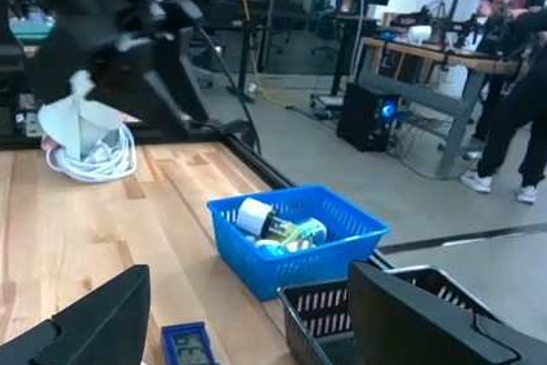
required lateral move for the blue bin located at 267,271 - right
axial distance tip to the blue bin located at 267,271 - 9.0 in
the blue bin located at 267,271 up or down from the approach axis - down
